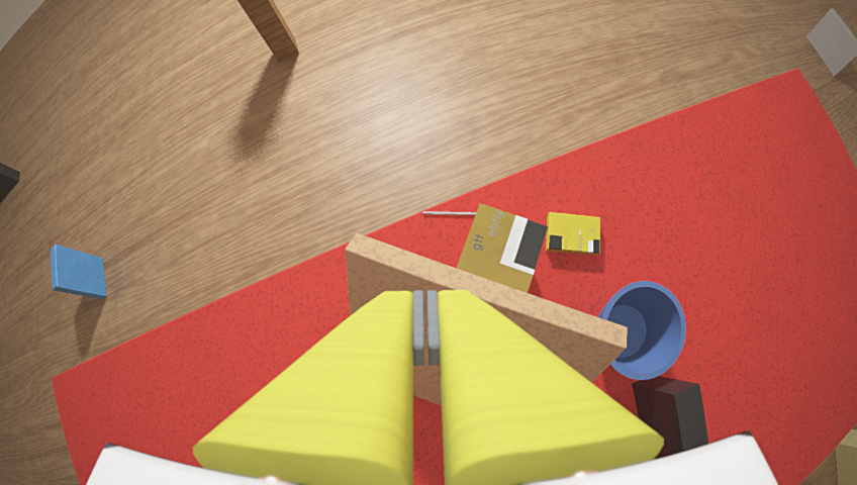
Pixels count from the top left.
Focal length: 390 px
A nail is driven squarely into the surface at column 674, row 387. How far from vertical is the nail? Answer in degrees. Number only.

90

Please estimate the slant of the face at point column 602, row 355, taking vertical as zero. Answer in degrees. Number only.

33

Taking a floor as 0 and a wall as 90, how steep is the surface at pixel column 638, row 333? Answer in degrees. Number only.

0

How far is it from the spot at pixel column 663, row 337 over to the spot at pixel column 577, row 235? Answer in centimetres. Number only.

12.5

